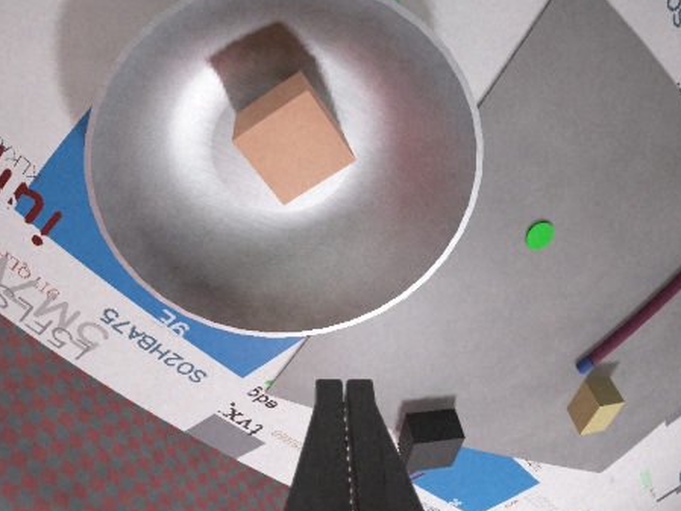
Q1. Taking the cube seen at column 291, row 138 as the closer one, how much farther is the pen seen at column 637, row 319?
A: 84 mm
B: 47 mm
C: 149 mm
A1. C

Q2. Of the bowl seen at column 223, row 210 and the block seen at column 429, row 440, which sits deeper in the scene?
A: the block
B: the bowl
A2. A

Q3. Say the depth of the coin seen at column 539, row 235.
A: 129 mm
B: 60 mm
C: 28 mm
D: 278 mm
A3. D

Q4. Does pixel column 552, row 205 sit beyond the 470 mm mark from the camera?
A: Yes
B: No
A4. B

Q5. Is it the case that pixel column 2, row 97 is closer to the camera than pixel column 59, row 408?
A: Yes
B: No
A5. A

